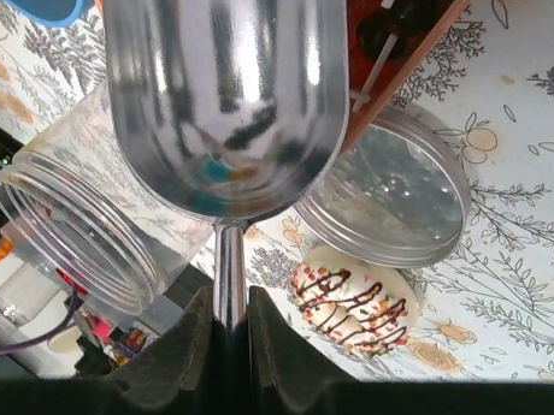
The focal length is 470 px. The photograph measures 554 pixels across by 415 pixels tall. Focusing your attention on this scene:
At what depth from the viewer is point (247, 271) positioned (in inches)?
13.89

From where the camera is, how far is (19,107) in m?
0.369

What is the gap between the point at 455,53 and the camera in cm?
15.4

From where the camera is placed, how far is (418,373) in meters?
0.321

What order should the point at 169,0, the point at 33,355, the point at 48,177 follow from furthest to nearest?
the point at 33,355
the point at 48,177
the point at 169,0

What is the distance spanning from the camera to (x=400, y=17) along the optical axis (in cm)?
13.1

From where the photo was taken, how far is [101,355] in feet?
3.530

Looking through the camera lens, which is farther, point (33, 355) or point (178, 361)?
point (33, 355)

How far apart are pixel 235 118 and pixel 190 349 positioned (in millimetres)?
54

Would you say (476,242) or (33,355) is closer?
(476,242)

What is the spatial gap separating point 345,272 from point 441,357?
0.103 m

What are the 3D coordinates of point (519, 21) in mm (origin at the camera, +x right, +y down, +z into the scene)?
(66, -51, 138)

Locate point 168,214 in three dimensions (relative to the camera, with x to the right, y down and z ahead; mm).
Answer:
(-43, 3, 184)

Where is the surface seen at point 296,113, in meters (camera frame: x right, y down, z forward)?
(0.004, -0.022, 0.114)

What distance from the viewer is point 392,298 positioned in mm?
233

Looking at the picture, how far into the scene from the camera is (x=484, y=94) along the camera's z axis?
158mm

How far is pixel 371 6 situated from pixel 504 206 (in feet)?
0.313

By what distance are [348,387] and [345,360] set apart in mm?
359

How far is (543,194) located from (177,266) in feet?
0.462

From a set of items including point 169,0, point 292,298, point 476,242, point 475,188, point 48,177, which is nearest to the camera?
point 169,0

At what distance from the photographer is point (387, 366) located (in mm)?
341

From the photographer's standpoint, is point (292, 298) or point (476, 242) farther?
point (292, 298)

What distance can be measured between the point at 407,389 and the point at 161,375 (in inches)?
2.10
